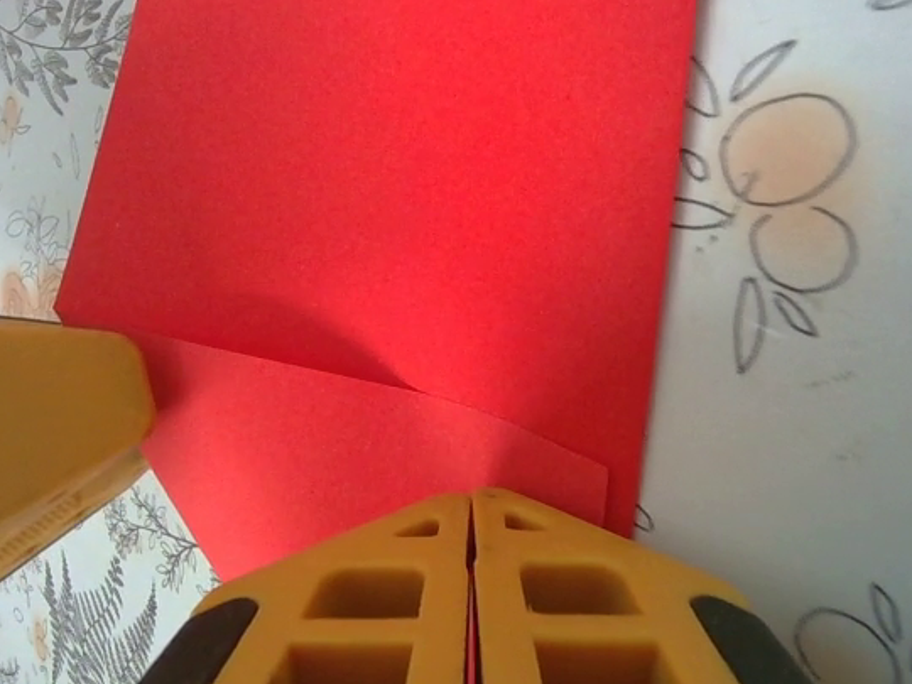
In 3D, how far are the fingertips from the paper at column 416, row 132? (in cm) Return JSON.
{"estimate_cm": 6}
